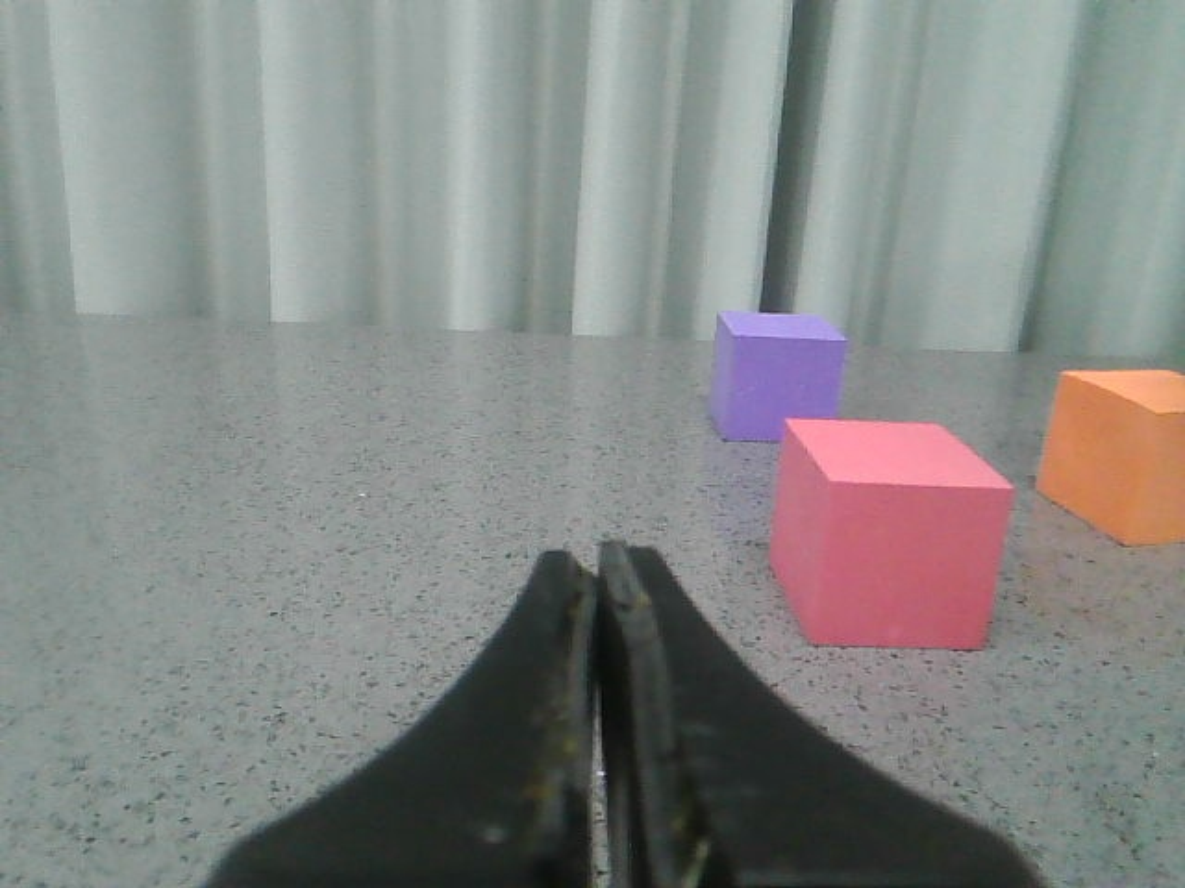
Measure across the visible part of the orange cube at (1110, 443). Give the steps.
Real size ≈ 7.4 cm
Edge pixels: (1110, 370), (1110, 535)
Size in the image = 535 − 370 = 165 px
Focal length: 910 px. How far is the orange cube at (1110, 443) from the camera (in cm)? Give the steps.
Depth = focal length × real size ÷ size in the image = 910 × 7.4 ÷ 165 = 40.8 cm
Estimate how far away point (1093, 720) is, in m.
0.280
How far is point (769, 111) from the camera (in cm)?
63.6
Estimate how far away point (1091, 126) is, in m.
0.692
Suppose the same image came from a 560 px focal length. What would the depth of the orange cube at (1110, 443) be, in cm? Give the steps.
Depth = focal length × real size ÷ size in the image = 560 × 7.4 ÷ 165 = 25.1 cm
